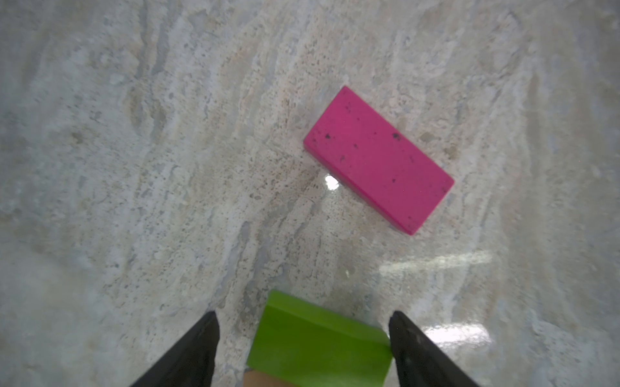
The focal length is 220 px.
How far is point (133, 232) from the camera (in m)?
0.11
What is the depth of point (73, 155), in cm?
10.9
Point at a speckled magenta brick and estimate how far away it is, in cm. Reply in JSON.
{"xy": [379, 160], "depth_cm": 9.1}
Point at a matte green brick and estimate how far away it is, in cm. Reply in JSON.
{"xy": [319, 341], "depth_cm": 9.0}
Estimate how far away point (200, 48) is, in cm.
10.5
